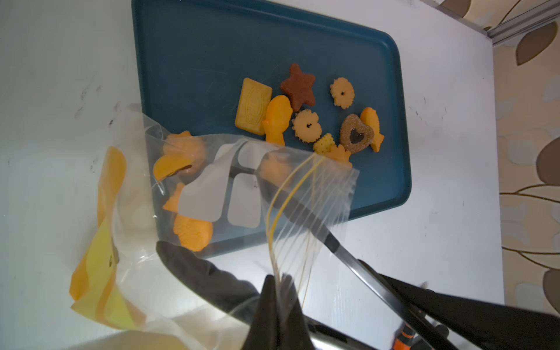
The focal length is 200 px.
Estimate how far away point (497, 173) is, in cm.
48.3
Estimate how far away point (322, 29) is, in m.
0.277
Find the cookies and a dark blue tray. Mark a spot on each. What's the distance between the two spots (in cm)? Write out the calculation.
Cookies: at (305, 121), depth ≈ 25.2 cm
Dark blue tray: at (212, 60), depth ≈ 21.6 cm
Difference across the image ≈ 12.1 cm
Depth difference = 25.2 - 21.6 = 3.6 cm
Straight-line distance = sqrt(difference across the image^2 + depth difference^2) = sqrt(12.1^2 + 3.6^2) = 12.6 cm
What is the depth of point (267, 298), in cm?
7.7
